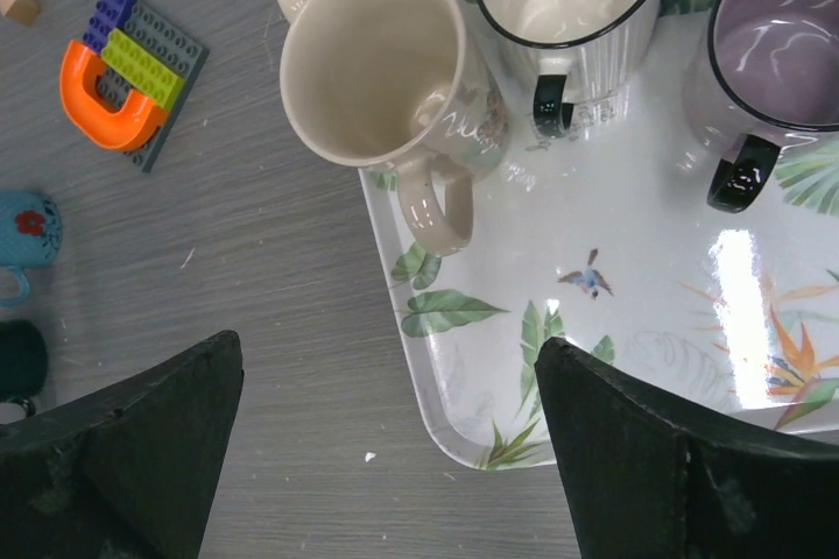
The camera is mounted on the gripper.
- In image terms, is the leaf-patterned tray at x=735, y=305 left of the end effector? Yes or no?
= no
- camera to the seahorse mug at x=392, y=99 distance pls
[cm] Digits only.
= 32.0
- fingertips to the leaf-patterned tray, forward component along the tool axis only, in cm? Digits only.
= 9.5
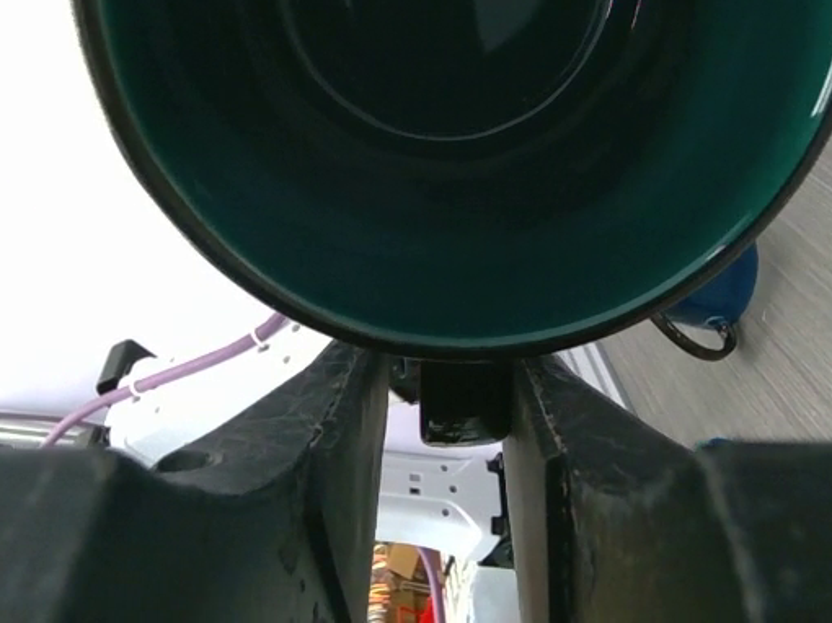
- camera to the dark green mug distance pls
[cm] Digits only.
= 13.9
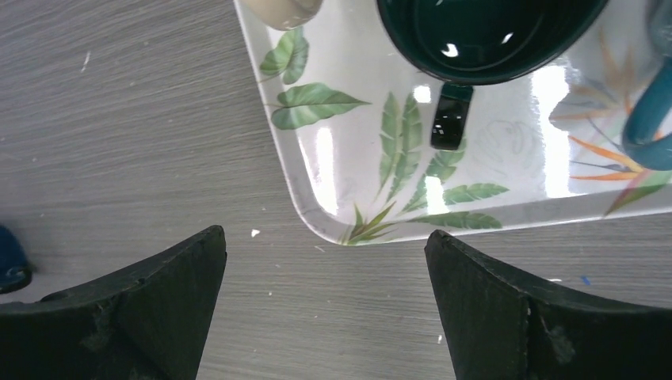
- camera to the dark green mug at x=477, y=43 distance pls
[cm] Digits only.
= 20.8
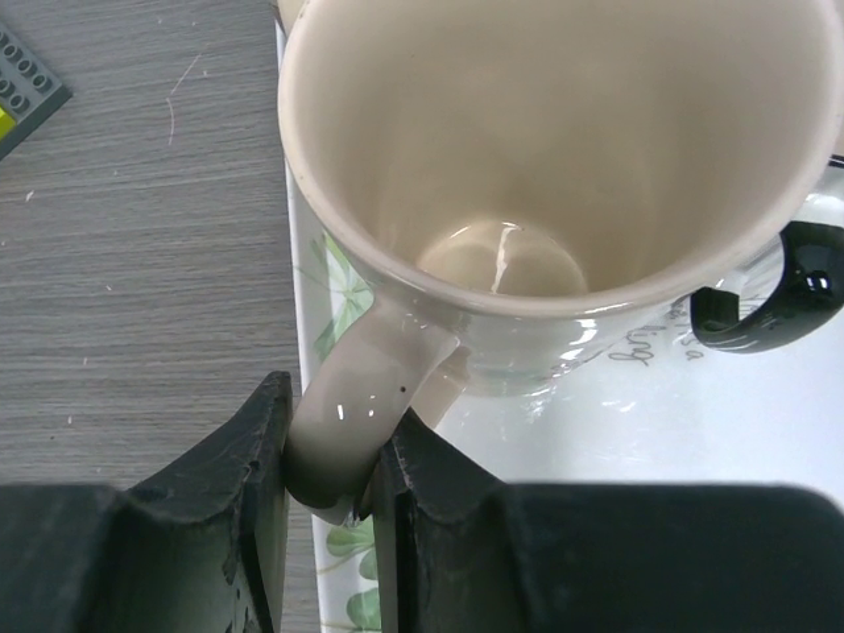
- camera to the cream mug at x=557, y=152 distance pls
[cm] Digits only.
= 15.5
